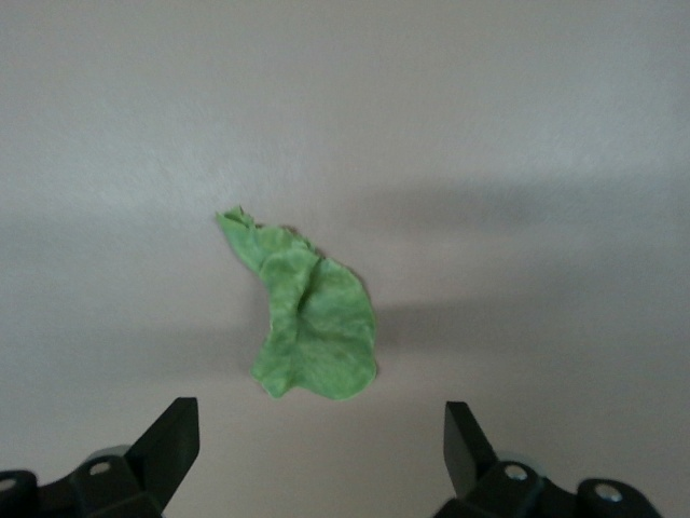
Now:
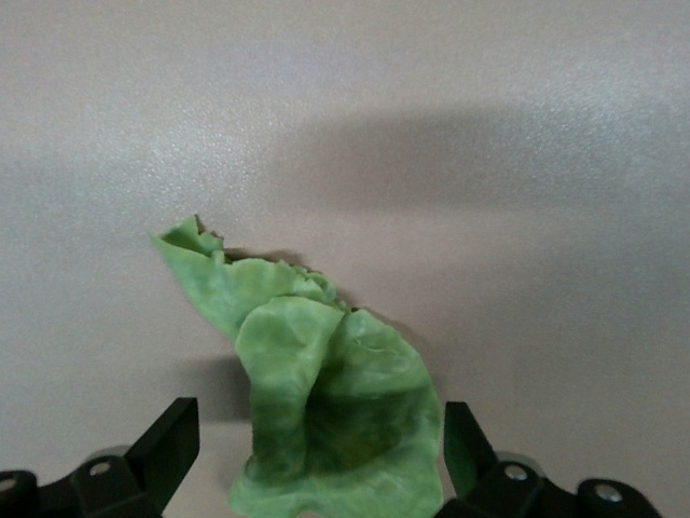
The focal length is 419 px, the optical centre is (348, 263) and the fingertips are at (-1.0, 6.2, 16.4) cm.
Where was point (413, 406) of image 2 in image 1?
[358, 313]
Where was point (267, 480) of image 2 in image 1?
[275, 347]
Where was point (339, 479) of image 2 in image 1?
[315, 346]
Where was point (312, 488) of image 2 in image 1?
[299, 351]
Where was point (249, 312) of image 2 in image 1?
[267, 256]
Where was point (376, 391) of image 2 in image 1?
[337, 302]
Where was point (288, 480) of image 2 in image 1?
[286, 346]
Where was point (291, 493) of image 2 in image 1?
[288, 355]
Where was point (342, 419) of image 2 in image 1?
[317, 318]
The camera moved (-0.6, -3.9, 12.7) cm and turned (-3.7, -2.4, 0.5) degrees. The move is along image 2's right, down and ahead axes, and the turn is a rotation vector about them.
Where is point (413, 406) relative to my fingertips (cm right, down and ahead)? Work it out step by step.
Same point in image 1: (358, 313)
Lens distortion: small
With the camera's turn undone = (358, 313) rotated by (3.7, 2.4, -0.5) degrees = (376, 286)
Disparity in y = 286 - 406 = -120 px
Pixels from centre = 286 - 263 = 23 px
Depth = (focal length × move down - pixels from centre × move ahead) / disparity = (419 × (-3.9) - 23 × 12.7) / (-120) = (-1634.1 - 292.1) / (-120) = -1926.2 / (-120) = 16.1 cm
Right of the camera = (x - centre x) × depth / focal length = (413 - 348) × 16.1 / 419 = 2.5 cm
Down from the camera = (y - centre y) × depth / focal length = (406 - 263) × 16.1 / 419 = 5.5 cm
Offset = (right, down, depth) - fingertips = (2.5, 5.5, 16.1) - (-1.0, 6.2, 16.4) = (3.5, -0.7, -0.3) cm
Between the fingers? maybe
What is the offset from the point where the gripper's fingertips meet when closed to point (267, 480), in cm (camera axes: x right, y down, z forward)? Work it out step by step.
Same point in image 1: (275, 347)
Lens distortion: small
With the camera's turn undone = (275, 347) rotated by (3.7, 2.4, -0.5) degrees = (294, 319)
Disparity in y = 319 - 480 = -161 px
Pixels from centre = 319 - 263 = 56 px
Depth = (focal length × move down - pixels from centre × move ahead) / disparity = (419 × (-3.9) - 56 × 12.7) / (-161) = (-1634.1 - 711.2) / (-161) = -2345.3 / (-161) = 14.6 cm
Right of the camera = (x - centre x) × depth / focal length = (267 - 348) × 14.6 / 419 = -2.8 cm
Down from the camera = (y - centre y) × depth / focal length = (480 - 263) × 14.6 / 419 = 7.6 cm
Offset = (right, down, depth) - fingertips = (-2.8, 7.6, 14.6) - (-1.0, 6.2, 16.4) = (-1.8, 1.4, -1.8) cm
Between the fingers? maybe
